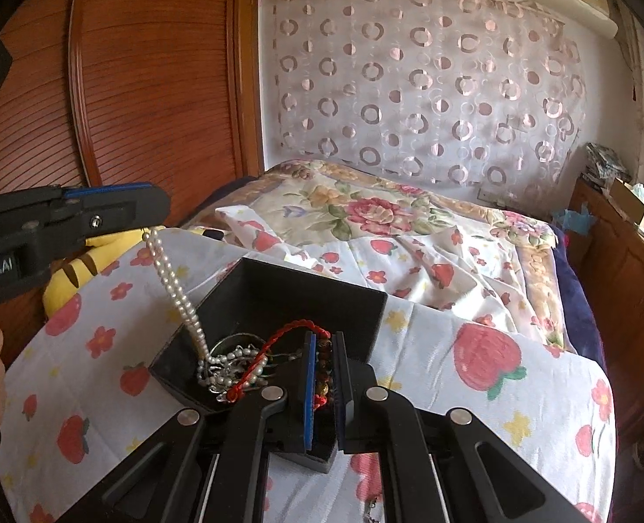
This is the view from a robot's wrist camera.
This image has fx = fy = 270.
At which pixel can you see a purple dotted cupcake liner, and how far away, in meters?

I don't see a purple dotted cupcake liner.

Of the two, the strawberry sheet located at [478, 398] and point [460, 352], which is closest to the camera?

The closer one is the strawberry sheet located at [478, 398].

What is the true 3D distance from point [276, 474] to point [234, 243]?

The distance is about 0.63 m.

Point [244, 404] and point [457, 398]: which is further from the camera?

Point [457, 398] is further.

